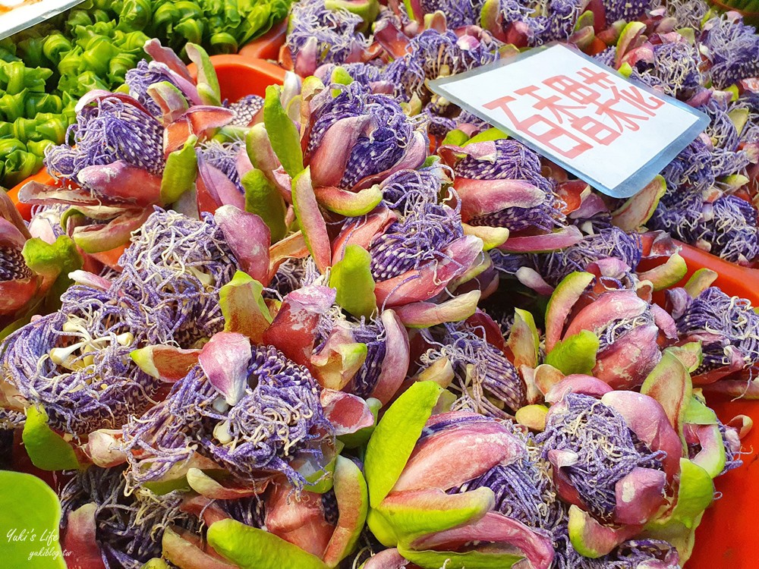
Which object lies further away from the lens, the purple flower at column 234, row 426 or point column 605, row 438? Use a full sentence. Of the two, the purple flower at column 234, row 426 and point column 605, row 438, the farther is point column 605, row 438.
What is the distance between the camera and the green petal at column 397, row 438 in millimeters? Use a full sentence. The green petal at column 397, row 438 has a depth from the camera of 307 mm.
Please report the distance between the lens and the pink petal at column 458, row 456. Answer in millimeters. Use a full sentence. From where the picture was taken, the pink petal at column 458, row 456 is about 302 mm away.
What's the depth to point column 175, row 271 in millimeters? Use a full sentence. The distance between the lens and point column 175, row 271 is 319 mm.
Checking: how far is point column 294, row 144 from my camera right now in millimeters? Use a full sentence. The range from the camera to point column 294, row 144 is 358 mm.
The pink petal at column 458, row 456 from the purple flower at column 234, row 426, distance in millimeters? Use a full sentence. A string stretched from the pink petal at column 458, row 456 to the purple flower at column 234, row 426 would measure 89 mm.
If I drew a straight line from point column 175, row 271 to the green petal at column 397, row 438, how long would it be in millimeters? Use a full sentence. The actual distance between point column 175, row 271 and the green petal at column 397, row 438 is close to 115 mm.
